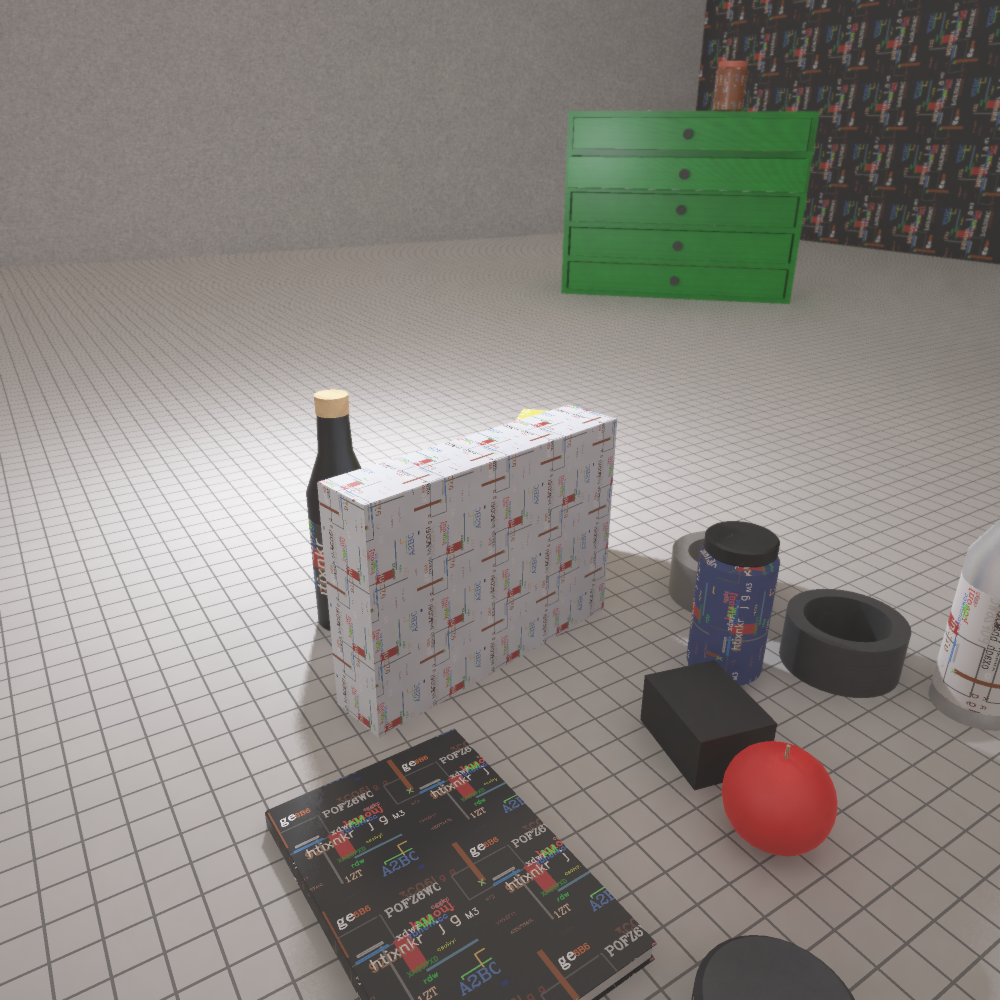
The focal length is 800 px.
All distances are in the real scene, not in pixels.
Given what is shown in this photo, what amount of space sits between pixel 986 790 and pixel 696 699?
0.725 ft

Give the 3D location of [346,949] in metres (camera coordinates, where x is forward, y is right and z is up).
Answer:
(0.461, -0.088, -0.258)

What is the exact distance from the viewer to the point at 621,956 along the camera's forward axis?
45.9 centimetres

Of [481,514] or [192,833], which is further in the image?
[481,514]

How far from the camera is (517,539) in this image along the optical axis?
69.1cm

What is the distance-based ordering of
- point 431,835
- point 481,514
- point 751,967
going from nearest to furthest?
point 751,967
point 431,835
point 481,514

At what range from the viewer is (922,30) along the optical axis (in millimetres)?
3264

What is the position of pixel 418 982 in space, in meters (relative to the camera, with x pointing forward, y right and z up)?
(0.444, -0.045, -0.266)

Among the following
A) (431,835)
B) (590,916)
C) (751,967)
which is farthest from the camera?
(431,835)

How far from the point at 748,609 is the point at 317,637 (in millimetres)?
399

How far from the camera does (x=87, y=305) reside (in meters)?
2.270

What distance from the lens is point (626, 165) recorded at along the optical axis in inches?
87.23

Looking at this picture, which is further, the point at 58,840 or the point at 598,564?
the point at 598,564

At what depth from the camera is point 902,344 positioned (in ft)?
6.302

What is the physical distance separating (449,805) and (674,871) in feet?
0.514

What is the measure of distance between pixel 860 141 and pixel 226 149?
8.926 ft

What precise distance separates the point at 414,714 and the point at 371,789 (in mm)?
97

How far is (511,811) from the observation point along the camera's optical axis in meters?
0.557

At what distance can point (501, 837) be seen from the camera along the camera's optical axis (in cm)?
53.6

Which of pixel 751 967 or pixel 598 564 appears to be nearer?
pixel 751 967

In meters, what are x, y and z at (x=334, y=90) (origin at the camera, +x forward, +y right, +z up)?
(3.281, -0.676, 1.672)

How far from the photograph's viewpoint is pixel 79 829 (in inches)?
21.93

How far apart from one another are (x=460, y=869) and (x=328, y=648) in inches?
11.65
